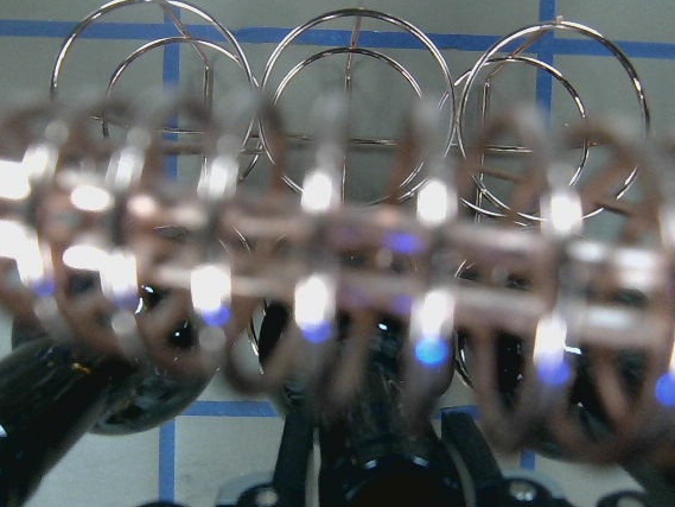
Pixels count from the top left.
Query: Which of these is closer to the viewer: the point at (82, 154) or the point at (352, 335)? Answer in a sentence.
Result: Depth-wise, of the point at (82, 154) and the point at (352, 335), the nearer is the point at (82, 154).
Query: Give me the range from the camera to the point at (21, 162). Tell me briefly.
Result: The depth of the point at (21, 162) is 8.5 cm.
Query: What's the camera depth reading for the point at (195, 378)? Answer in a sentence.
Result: The point at (195, 378) has a depth from the camera of 18.9 cm.
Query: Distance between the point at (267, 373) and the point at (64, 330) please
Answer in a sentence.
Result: Taking depth into account, the point at (267, 373) and the point at (64, 330) are 8.1 cm apart.
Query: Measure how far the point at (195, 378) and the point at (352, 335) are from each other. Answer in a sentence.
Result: A string stretched from the point at (195, 378) to the point at (352, 335) would measure 5.8 cm.
